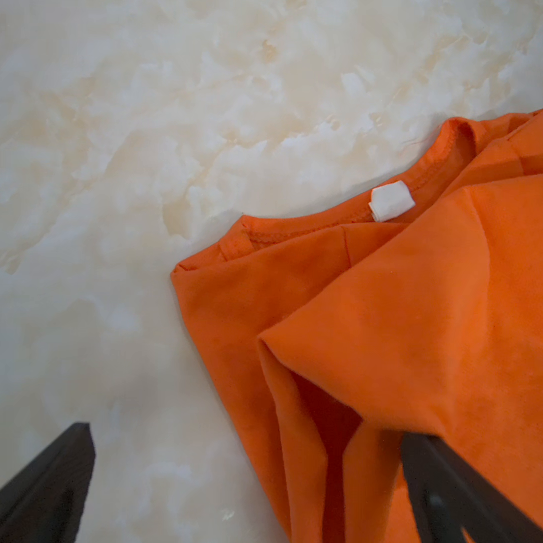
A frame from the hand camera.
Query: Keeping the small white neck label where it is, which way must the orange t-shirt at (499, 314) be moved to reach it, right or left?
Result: left
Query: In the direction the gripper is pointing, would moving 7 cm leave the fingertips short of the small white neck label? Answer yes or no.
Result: yes
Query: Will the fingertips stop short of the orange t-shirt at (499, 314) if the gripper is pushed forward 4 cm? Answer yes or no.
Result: yes
